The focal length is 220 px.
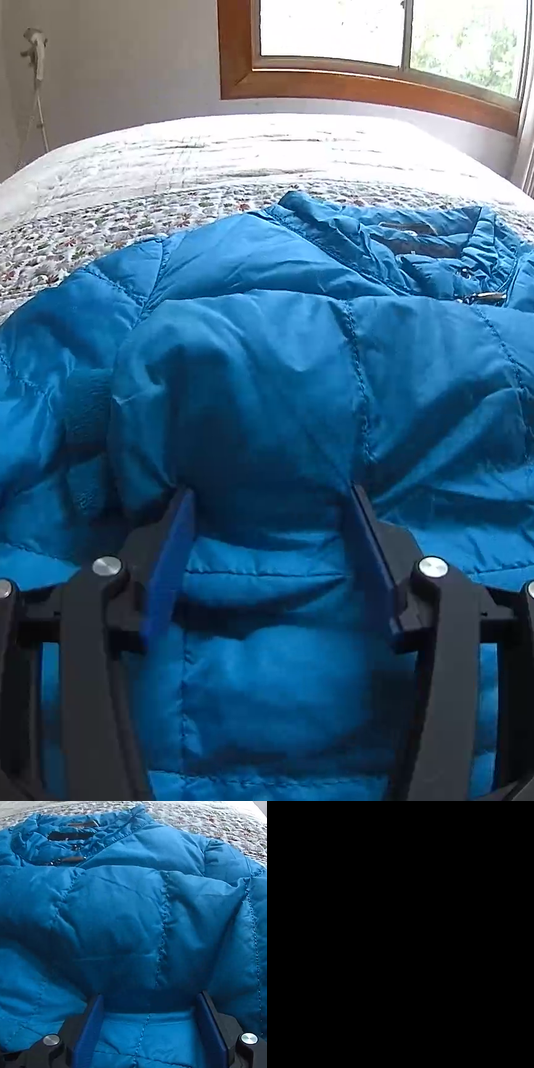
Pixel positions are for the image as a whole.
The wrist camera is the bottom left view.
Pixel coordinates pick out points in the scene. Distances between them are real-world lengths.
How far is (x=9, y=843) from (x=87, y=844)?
0.372ft

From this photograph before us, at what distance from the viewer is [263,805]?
130.1 centimetres

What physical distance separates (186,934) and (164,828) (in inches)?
6.13

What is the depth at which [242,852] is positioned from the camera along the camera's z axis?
0.239 metres

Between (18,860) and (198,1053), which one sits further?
(18,860)

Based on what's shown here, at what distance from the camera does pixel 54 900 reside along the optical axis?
14.4 centimetres

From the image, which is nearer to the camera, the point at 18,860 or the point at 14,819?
the point at 18,860

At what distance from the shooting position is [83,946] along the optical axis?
12.8 centimetres

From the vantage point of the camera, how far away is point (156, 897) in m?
0.145

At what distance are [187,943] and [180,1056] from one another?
64mm

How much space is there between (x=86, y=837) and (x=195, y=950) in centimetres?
18.9

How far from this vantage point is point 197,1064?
0.280 feet

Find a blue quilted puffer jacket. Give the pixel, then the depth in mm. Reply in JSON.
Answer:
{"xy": [114, 918], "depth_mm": 136}

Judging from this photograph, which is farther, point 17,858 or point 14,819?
point 14,819

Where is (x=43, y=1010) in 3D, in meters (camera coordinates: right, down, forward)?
(-0.052, 0.042, 0.113)

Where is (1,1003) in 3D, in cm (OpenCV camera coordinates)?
(-8.0, 4.0, 11.1)

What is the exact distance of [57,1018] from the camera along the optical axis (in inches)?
4.37

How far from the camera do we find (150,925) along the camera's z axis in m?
0.133
